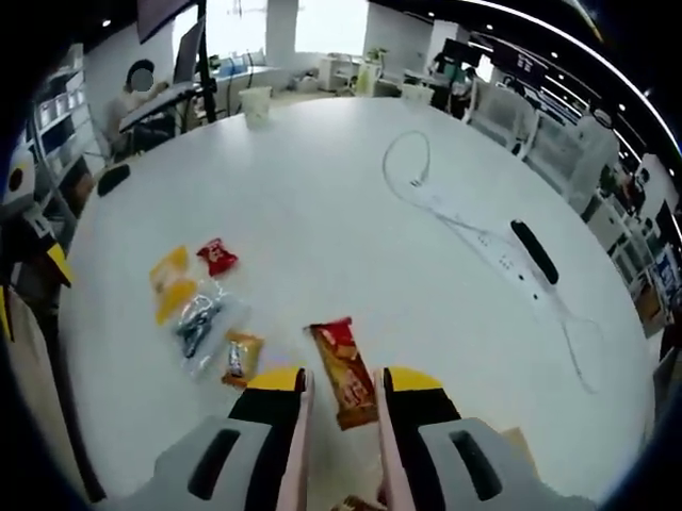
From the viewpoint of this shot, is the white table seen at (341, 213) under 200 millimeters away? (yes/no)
No.
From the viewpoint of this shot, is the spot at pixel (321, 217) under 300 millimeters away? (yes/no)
Yes.
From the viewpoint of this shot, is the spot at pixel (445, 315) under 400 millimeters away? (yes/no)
Yes.
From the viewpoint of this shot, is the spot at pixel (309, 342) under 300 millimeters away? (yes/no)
Yes.
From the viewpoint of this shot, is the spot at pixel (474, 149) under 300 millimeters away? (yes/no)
No.
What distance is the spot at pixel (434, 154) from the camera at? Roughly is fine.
39 centimeters.
